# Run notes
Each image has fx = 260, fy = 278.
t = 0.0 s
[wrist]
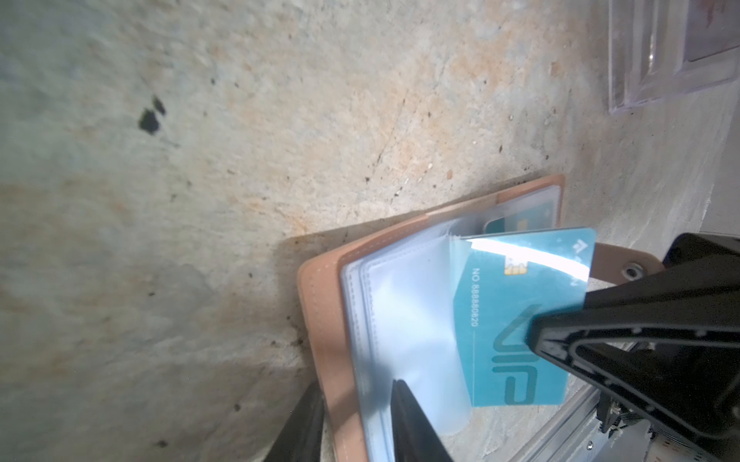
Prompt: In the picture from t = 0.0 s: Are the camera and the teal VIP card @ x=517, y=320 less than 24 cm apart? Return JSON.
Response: {"estimate": true}

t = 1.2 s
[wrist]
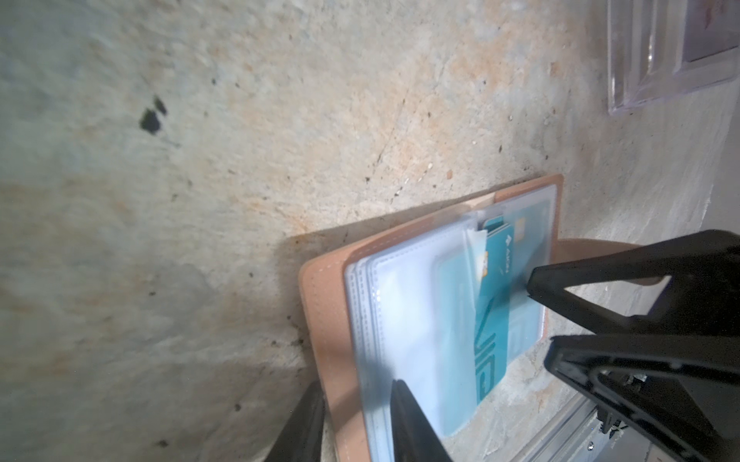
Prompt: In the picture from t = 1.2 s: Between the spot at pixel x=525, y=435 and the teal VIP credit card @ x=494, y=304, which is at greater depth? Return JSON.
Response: {"estimate": "spot at pixel x=525, y=435"}

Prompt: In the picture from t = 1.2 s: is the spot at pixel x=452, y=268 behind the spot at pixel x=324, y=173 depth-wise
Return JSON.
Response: {"estimate": true}

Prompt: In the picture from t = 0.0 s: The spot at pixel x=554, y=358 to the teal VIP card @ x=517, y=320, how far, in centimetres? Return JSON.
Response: {"estimate_cm": 2.6}

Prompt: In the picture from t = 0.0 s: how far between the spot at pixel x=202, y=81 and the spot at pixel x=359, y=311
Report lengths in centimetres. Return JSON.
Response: {"estimate_cm": 7.6}

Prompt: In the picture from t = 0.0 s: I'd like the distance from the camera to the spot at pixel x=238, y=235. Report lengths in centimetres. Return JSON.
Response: {"estimate_cm": 7.3}

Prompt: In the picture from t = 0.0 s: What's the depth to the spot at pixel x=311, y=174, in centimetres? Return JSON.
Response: {"estimate_cm": 8.0}

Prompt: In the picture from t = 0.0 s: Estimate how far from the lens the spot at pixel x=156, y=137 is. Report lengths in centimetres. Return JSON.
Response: {"estimate_cm": 6.0}

